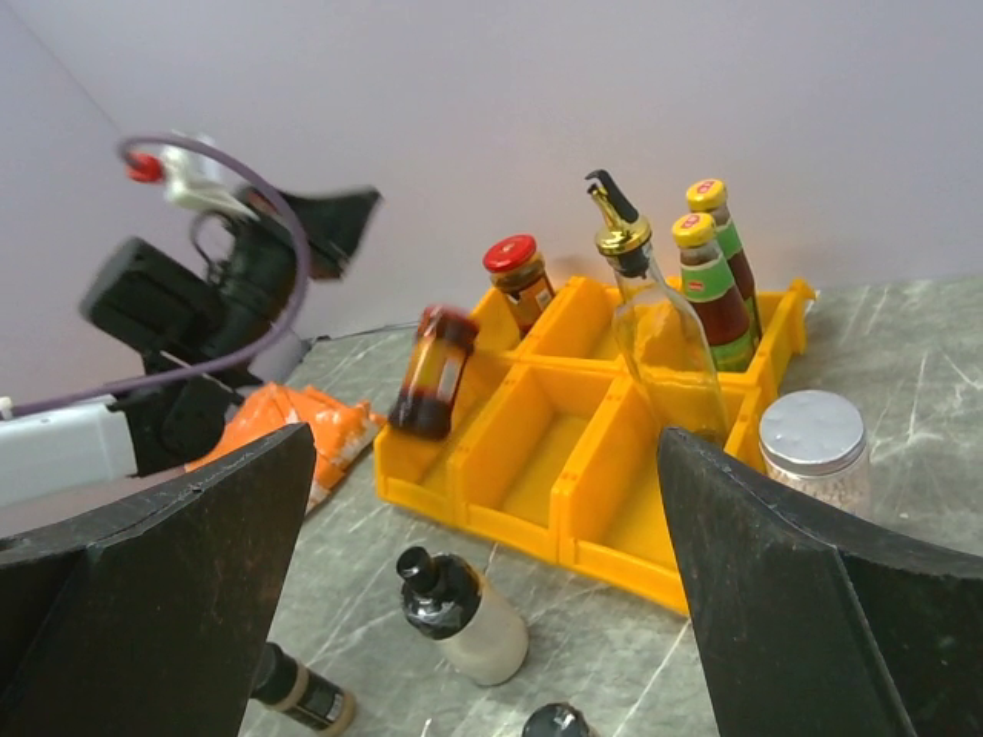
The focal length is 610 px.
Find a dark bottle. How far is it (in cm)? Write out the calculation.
Position in the image: (430, 369)
Opposite edges: (414, 438), (457, 309)
Span in pixels = √((457 - 414)² + (438 - 309)²) = 136 px
Real span ≈ 13.9 cm
Distance from the camera = focal length · real span / span in pixels = 610 · 13.9 / 136 = 62.3 cm
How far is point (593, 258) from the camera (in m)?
0.736
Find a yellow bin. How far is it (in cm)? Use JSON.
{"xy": [461, 515], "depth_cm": 56.7}
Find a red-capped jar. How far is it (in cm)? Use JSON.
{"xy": [519, 278], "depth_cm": 68.2}
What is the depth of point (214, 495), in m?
0.100
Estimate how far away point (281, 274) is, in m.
0.459
